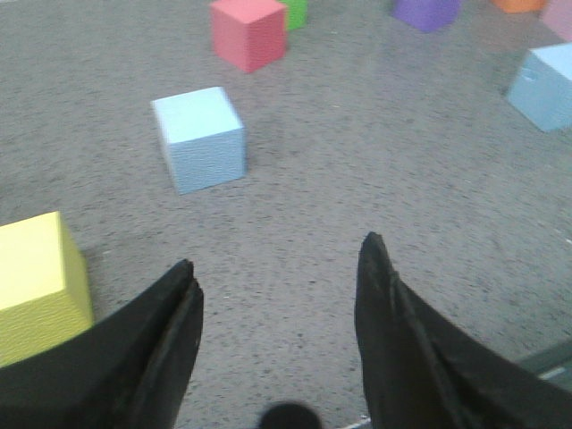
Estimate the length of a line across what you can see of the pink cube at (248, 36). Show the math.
Actual size ≈ 8.6 cm
Endpoints: (212, 36), (286, 36)
Apparent size = 286 - 212 = 74 px
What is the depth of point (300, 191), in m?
0.38
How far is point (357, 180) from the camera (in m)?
0.40
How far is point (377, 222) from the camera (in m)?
0.36
